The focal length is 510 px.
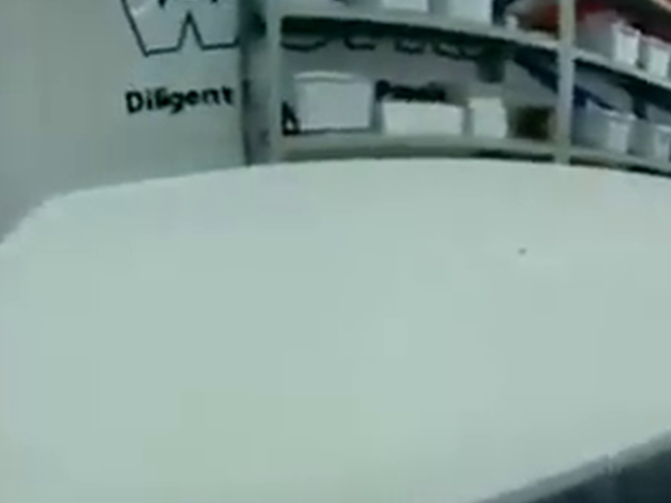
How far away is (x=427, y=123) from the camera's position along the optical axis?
2.506 meters

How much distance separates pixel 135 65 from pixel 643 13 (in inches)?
127.33

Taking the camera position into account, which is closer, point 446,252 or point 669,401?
point 669,401

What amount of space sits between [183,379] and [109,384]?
0.036 metres

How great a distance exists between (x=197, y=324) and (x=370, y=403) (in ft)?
0.391

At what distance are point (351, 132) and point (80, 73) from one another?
132.6 cm

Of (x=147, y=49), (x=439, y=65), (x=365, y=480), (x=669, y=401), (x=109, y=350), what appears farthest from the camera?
(x=439, y=65)

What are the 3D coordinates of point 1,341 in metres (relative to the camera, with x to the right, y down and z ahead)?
(-0.203, 0.044, 0.259)

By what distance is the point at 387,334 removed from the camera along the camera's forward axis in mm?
261

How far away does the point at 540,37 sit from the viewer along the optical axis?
7.355 feet

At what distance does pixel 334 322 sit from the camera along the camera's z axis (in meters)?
0.276

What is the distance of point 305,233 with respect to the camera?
1.492ft

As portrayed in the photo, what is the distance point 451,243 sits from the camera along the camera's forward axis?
0.431 meters

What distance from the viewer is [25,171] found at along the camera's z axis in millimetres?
2134

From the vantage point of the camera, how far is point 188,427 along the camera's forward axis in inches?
7.15

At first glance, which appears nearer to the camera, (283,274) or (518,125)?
(283,274)

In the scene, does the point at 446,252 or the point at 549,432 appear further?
the point at 446,252

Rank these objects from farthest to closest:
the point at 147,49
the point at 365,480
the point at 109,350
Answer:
the point at 147,49 > the point at 109,350 > the point at 365,480

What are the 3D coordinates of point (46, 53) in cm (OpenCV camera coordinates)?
(-133.3, -103.2, 204.5)

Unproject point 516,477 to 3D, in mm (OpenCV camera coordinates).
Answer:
(64, 75, 154)

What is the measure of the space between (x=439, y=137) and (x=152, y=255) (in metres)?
2.213

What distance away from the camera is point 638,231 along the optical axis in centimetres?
54.0

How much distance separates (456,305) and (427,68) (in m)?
2.793
